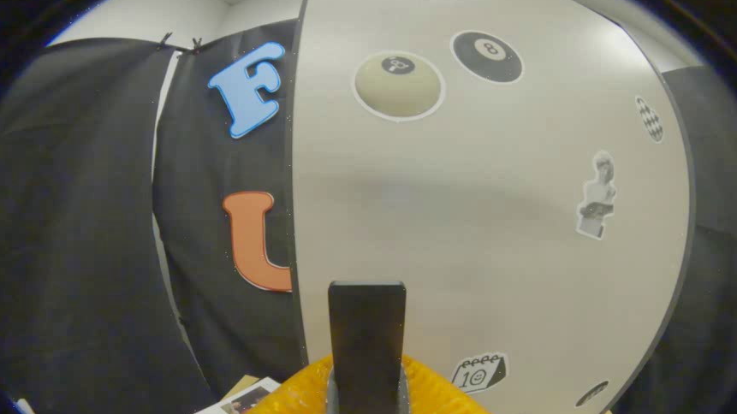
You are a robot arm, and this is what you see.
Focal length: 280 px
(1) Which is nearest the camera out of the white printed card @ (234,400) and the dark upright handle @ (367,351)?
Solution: the dark upright handle
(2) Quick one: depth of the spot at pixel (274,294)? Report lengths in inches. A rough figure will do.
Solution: 26 in
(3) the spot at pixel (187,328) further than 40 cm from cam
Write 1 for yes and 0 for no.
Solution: 1
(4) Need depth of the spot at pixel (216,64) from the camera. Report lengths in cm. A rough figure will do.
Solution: 70 cm
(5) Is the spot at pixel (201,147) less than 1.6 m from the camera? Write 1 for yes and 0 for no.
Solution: 1
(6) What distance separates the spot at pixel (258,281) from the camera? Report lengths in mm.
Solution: 661 mm
